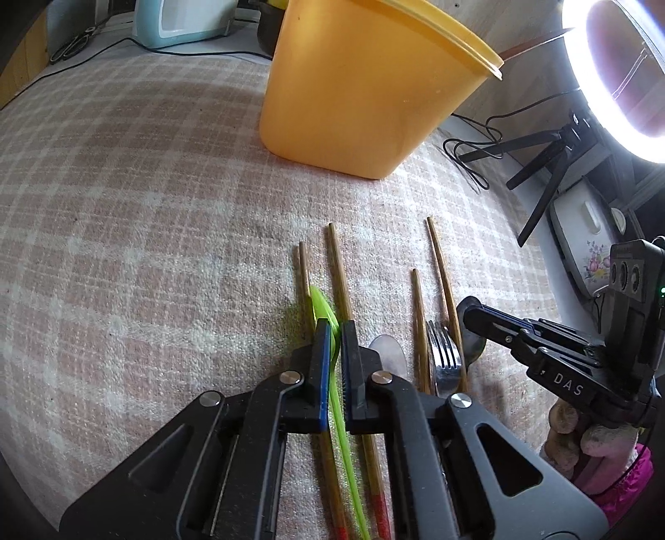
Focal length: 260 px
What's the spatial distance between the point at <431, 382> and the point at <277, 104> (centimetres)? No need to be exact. 20 cm
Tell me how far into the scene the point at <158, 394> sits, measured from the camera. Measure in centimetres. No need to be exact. 9 cm
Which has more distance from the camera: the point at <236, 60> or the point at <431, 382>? the point at <236, 60>
